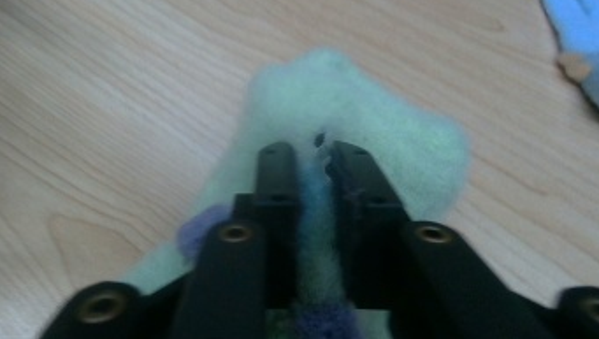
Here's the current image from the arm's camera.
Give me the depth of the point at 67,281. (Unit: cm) About 11.8 cm.
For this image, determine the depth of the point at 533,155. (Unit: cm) Somewhere near 18.0 cm.
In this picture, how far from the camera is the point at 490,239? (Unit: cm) The depth is 15.5 cm.
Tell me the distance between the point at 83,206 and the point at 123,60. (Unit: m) Around 0.070 m.
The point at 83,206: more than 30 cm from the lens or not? no
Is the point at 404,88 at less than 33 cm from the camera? yes
